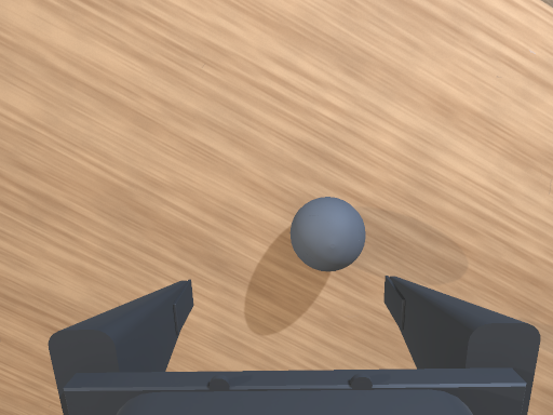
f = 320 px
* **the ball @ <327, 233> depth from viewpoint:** 19.6 cm
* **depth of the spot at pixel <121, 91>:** 23.1 cm
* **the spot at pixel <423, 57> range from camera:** 22.1 cm
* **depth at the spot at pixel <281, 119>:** 23.2 cm
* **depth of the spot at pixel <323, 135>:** 23.3 cm
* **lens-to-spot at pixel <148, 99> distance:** 23.2 cm
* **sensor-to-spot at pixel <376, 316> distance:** 26.2 cm
